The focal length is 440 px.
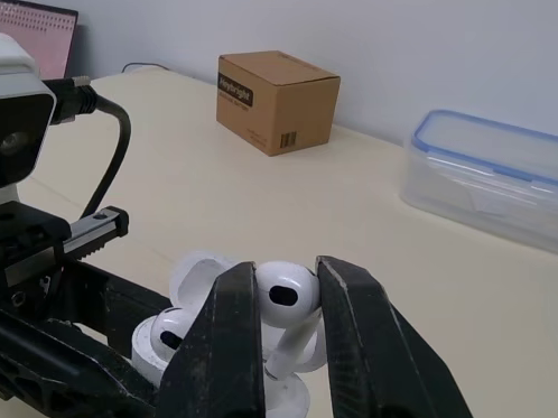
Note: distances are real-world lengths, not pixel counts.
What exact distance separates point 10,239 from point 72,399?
0.062m

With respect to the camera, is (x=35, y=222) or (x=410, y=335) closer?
(x=410, y=335)

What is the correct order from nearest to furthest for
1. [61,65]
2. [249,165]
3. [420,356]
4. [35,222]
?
1. [420,356]
2. [35,222]
3. [249,165]
4. [61,65]

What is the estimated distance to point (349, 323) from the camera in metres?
0.072

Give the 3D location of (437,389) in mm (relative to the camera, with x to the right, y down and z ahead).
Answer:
(22, 25, 62)

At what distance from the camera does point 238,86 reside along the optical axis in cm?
59.9

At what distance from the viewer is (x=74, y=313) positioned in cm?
16.1

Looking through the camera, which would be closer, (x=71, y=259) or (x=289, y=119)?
(x=71, y=259)

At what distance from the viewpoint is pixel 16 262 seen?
135 mm

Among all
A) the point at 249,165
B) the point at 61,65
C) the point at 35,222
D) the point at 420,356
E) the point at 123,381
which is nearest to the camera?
the point at 420,356

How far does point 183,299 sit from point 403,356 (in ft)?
0.206

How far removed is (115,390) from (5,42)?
4.34 inches

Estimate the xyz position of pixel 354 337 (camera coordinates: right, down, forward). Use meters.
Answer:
(0.012, 0.020, 0.068)

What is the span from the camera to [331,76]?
1.934 feet

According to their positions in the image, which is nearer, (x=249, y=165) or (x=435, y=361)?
(x=435, y=361)

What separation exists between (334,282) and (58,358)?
3.08 inches

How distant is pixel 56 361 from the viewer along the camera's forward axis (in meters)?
0.110

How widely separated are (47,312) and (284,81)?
1.490 ft

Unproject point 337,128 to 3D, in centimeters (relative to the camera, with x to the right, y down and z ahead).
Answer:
(9.0, -12.4, 69.3)

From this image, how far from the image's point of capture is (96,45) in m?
0.892

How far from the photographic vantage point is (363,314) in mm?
72

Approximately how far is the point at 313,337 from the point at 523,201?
0.432 metres

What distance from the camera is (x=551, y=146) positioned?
0.555 metres
